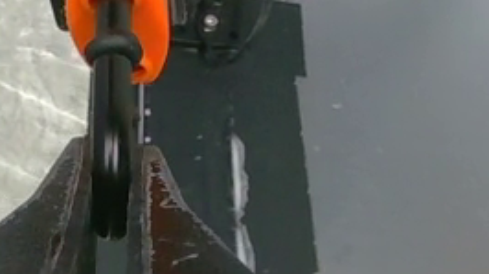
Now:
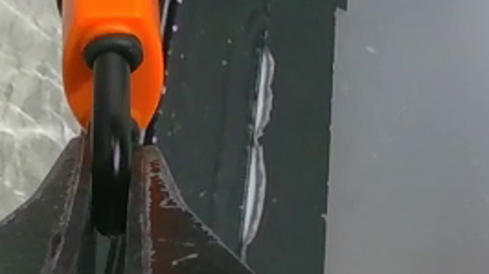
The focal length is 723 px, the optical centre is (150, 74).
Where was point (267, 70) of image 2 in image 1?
[238, 154]
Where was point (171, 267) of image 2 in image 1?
on the gripper
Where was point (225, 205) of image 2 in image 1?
out of view
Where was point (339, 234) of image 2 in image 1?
out of view
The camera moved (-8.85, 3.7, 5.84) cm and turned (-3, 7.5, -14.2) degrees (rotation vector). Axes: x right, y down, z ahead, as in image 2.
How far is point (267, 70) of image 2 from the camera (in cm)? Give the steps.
Match in image 1: (238, 154)
Lens distortion: small
With the camera's turn undone = (238, 154) rotated by (3, -7.5, 14.2) degrees = (126, 123)
Shift in x = 126 - 267 = -141 px
Pixels from centre = 126 - 150 = -24 px
Depth = (focal length * move right - pixels from centre * move ahead) / shift = (723 * (-8.85) - (-24) * 5.84) / (-141) = (-6398.55 - (-140.16)) / (-141) = -6258.39 / (-141) = 44.4 cm
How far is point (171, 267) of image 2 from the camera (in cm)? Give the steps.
Match in image 1: it moves with the camera, so can't triangulate
Depth by eye ≈ 8.2 cm
